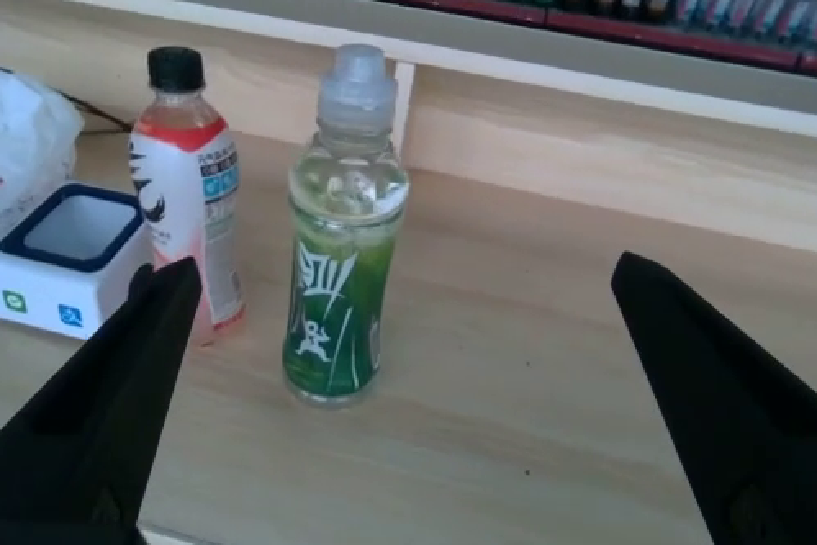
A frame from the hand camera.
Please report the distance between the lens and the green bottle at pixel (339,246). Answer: 290 mm
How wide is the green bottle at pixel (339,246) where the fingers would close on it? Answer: 57 mm
